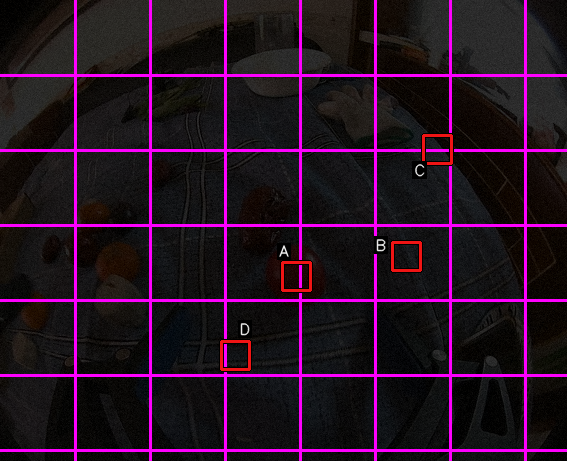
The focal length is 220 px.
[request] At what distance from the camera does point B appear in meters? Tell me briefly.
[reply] Approximately 0.107m.
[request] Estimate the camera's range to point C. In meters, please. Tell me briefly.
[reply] Somewhere near 0.199m.
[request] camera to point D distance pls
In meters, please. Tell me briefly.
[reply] About 0.093m from the camera.
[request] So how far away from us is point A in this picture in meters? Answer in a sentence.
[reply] I'd estimate 0.101m.
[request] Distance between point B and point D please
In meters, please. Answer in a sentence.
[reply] The distance is about 0.104m.
